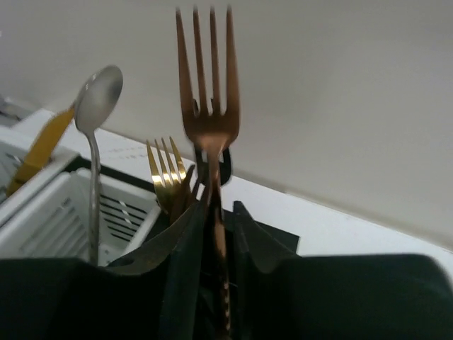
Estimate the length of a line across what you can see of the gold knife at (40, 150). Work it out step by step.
Real size ≈ 1.5 cm
Opposite edges: (32, 146), (49, 156)
Size in the image = √((49 − 32)² + (156 − 146)²) = 20 px
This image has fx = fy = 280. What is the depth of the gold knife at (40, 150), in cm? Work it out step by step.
Distance from the camera = focal length × real size ÷ size in the image = 280 × 1.5 ÷ 20 = 21.0 cm
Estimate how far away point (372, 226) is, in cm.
36.1
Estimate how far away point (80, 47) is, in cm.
35.0
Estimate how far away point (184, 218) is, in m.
0.119
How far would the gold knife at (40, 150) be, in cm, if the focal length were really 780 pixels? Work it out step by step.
Distance from the camera = focal length × real size ÷ size in the image = 780 × 1.5 ÷ 20 = 58.5 cm
